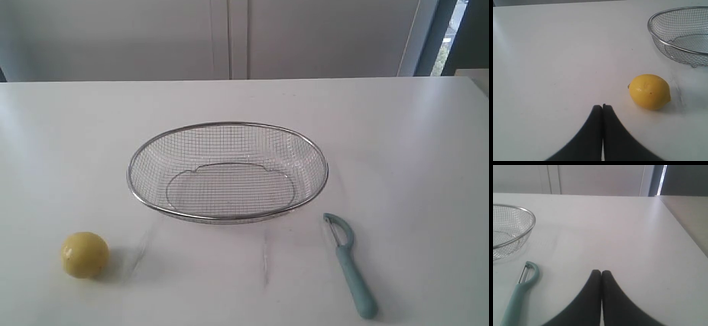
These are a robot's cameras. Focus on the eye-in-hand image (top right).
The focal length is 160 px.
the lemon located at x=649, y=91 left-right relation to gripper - Right
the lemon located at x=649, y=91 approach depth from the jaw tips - 11.1 cm
